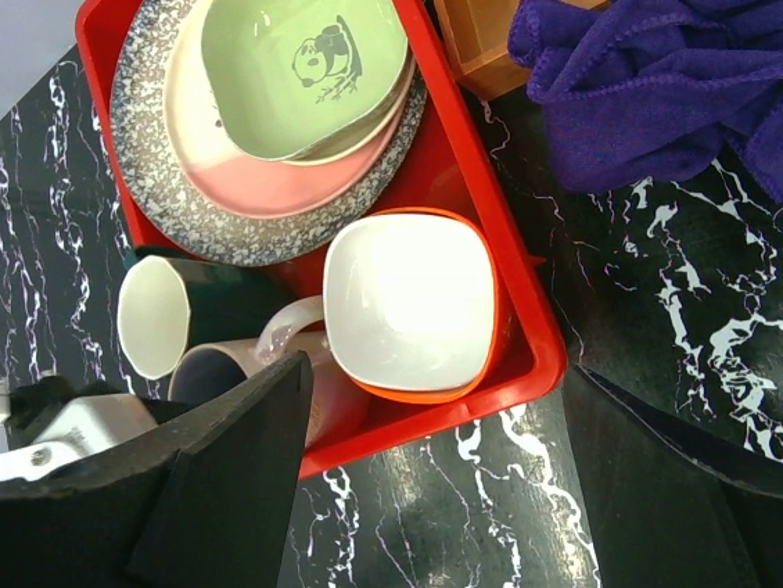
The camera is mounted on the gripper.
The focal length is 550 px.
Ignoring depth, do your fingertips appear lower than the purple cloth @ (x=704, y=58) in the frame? yes
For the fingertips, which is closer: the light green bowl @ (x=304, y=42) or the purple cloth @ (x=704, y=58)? purple cloth
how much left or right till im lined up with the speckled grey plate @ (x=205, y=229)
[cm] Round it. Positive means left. 18
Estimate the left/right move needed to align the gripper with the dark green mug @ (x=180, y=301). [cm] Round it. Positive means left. 17
